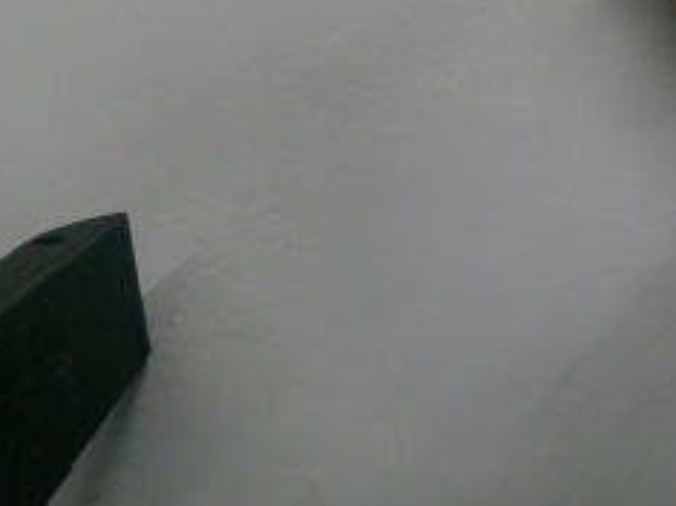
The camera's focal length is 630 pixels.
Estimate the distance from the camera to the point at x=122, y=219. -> 8.5 cm
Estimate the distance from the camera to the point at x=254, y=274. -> 10.4 cm
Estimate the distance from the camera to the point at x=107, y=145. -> 11.7 cm
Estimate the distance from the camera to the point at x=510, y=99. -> 11.5 cm
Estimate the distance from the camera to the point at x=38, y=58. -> 12.6 cm
